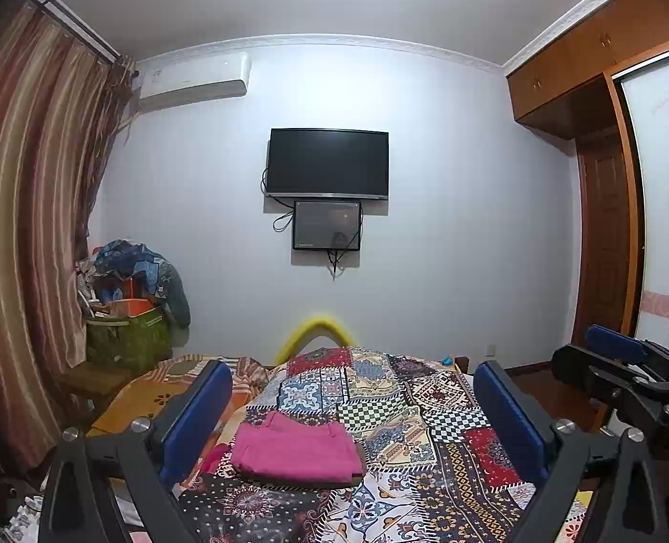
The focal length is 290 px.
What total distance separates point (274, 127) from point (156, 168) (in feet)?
2.853

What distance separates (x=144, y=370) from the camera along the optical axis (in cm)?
131.5

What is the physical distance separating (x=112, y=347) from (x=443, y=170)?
2316 millimetres

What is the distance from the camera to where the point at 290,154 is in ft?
5.388

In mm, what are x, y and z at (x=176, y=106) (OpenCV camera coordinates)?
(-1153, -1183, 1633)

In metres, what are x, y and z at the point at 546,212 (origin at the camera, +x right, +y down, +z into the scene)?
(1.650, -0.485, 1.822)

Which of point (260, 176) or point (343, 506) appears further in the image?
point (260, 176)

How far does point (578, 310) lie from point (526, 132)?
152.0cm

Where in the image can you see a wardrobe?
(604, 211)

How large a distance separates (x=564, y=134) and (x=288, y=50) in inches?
90.17

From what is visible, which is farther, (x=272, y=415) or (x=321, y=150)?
(x=321, y=150)

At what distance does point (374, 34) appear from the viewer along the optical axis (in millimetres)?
1579

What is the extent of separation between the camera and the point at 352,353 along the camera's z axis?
1.070m

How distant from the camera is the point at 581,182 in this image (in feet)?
5.545

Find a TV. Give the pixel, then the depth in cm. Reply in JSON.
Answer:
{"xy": [328, 163], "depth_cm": 165.8}

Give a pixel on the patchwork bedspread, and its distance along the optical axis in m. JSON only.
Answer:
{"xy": [399, 449], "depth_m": 0.535}

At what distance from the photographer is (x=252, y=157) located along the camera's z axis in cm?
169.6

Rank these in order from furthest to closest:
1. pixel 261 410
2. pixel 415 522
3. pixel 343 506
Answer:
pixel 261 410, pixel 343 506, pixel 415 522

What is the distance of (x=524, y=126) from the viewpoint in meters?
1.754

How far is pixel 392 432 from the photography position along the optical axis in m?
0.591
